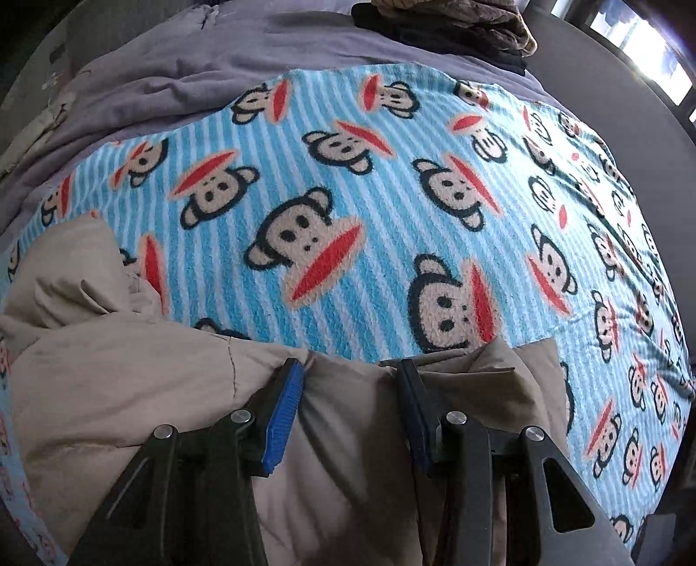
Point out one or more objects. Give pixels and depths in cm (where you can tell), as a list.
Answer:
- rumpled lilac-grey sheet [217, 57]
- monkey blanket [348, 196]: 19.5 cm

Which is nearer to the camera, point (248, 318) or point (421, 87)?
point (248, 318)

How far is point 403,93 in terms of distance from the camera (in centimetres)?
24.8

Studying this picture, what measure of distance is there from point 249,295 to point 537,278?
0.24 meters

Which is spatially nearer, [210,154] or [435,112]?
[210,154]

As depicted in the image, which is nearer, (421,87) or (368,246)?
(368,246)

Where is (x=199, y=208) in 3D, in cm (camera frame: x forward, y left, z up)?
(17.7, 11.9, 6.8)

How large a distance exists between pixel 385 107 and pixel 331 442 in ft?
0.99

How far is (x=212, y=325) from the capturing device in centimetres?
15.3

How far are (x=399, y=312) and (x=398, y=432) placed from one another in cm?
8.0

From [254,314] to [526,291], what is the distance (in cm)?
21.2

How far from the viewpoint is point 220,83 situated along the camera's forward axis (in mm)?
238

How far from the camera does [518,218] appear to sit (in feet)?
0.71

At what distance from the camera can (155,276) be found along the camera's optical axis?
156 mm

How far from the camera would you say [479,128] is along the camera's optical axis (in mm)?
252

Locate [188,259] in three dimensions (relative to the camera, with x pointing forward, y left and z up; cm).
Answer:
(16.4, 11.6, 2.5)

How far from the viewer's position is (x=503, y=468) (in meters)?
0.06

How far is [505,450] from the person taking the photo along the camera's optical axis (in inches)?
2.43
